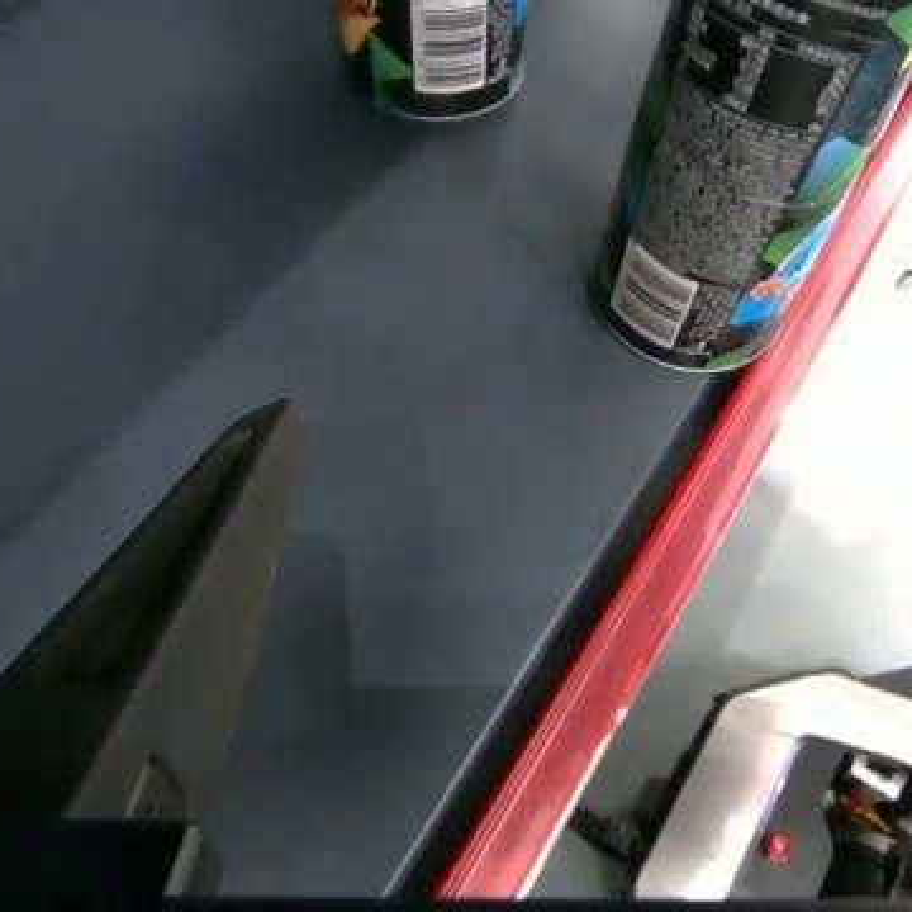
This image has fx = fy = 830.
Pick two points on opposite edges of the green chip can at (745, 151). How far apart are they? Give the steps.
True size ≈ 5.7 cm
Opposite edges: (643, 99), (841, 201)
Size in the image = √((841 − 643)² + (201 − 99)²) = 223 px
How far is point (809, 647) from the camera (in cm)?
112.7
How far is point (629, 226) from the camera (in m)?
0.238
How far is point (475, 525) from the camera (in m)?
0.237
